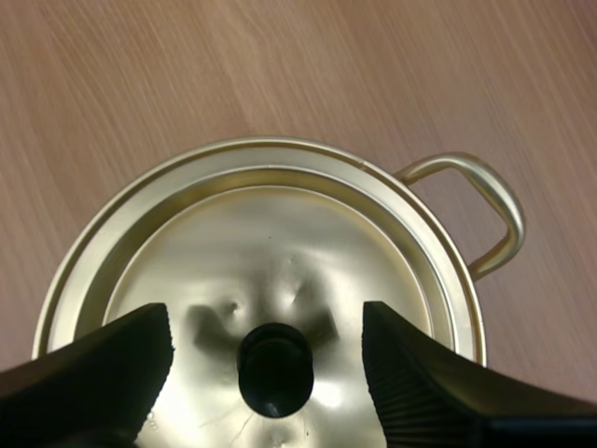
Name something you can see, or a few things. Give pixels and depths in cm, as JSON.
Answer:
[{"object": "knob", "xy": [275, 368], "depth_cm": 11.4}]

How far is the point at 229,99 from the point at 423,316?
0.170 meters

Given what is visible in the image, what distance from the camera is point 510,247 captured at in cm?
22.7

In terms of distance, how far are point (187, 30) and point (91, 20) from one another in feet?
0.194

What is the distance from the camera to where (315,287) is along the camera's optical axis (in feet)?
0.490

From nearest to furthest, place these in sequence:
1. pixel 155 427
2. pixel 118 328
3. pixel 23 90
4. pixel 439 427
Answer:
1. pixel 439 427
2. pixel 118 328
3. pixel 155 427
4. pixel 23 90

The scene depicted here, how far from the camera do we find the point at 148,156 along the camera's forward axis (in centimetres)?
21.8

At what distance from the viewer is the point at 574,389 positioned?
0.219 metres

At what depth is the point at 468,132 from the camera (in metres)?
0.235

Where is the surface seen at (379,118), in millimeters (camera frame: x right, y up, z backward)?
(47, 67, -232)

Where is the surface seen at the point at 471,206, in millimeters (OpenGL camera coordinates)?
(105, 10, -229)

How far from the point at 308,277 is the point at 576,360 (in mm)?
191

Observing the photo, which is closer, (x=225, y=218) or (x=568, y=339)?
(x=225, y=218)

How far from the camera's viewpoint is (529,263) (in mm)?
227

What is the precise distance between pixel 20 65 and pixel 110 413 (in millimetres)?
230

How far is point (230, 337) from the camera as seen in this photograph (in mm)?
143

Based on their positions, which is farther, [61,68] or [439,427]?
[61,68]

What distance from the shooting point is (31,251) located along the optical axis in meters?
0.205
